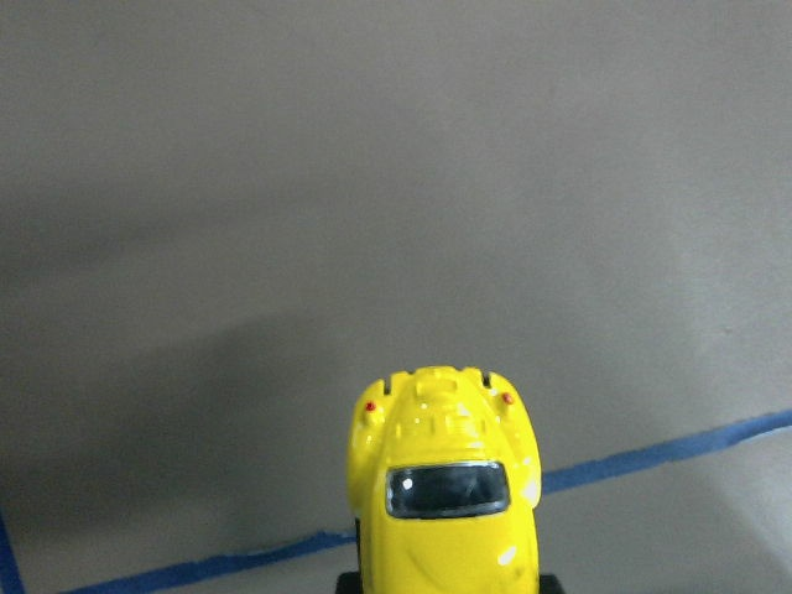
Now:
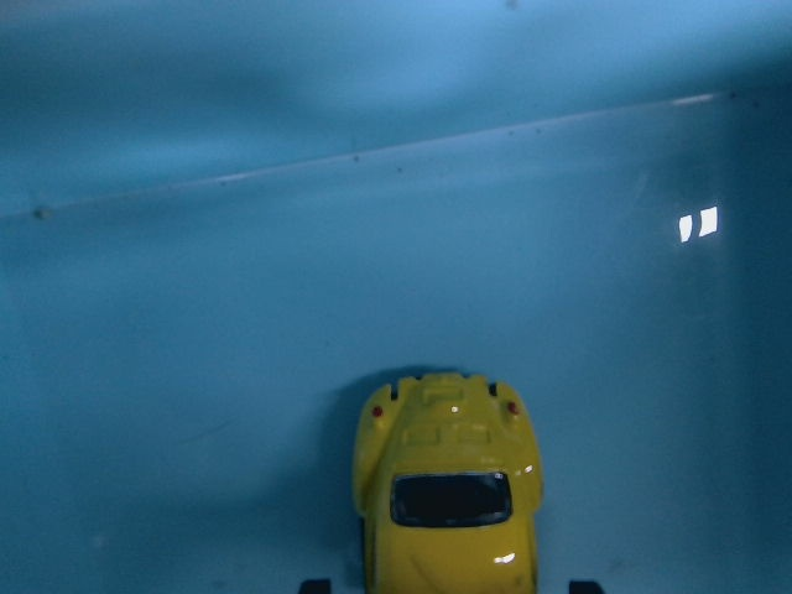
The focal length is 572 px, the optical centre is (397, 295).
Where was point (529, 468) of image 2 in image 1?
moved
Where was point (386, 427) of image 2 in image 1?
moved
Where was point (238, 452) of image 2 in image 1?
out of view
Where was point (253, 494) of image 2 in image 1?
out of view
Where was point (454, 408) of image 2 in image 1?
moved
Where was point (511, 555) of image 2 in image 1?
moved
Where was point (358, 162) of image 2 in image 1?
out of view
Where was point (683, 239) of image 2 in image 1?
out of view
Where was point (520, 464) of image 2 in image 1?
moved
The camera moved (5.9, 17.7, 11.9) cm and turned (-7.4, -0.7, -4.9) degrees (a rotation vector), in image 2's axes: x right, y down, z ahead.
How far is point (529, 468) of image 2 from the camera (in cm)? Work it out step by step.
Match in image 1: it moved, so can't triangulate
Depth ≈ 13.1 cm
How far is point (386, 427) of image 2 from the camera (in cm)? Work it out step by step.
Match in image 1: it moved, so can't triangulate
Depth ≈ 13.7 cm
